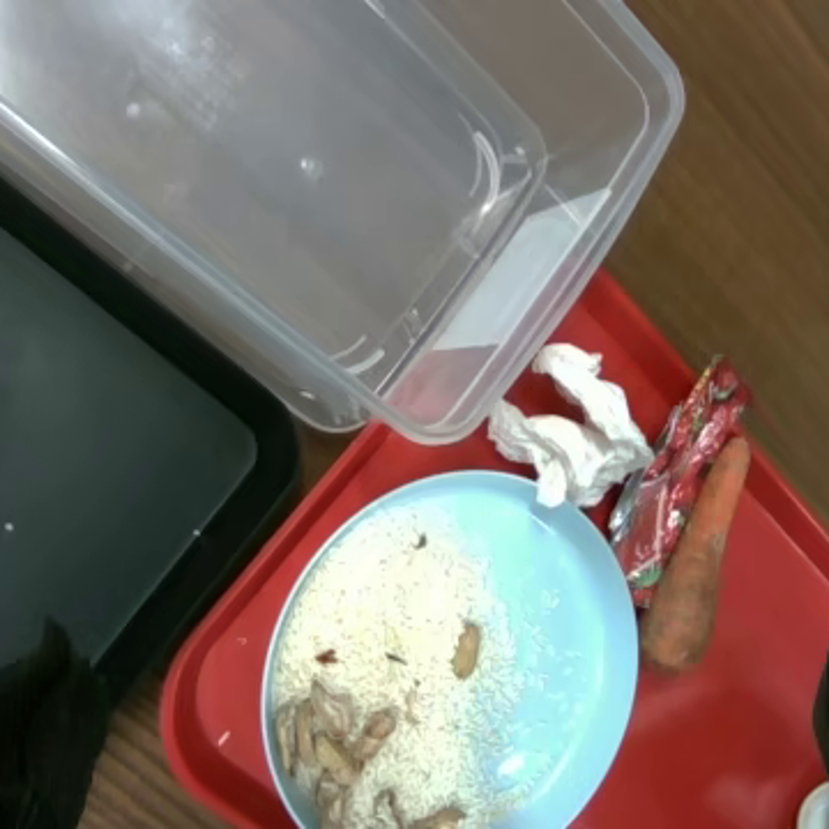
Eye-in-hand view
Measured at the fingertips, my distance to the red tray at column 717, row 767 is 39.1 centimeters.
